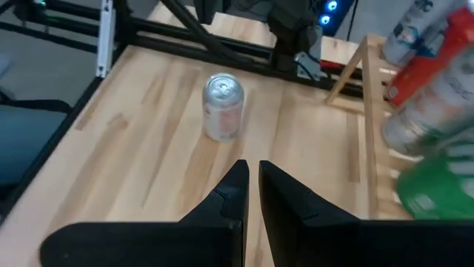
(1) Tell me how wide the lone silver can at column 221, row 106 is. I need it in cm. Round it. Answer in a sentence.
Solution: To fit around the lone silver can at column 221, row 106, the fingers should spread 6 cm.
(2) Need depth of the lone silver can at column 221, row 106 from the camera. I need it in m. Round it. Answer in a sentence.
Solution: The lone silver can at column 221, row 106 sits 0.35 m from the camera.
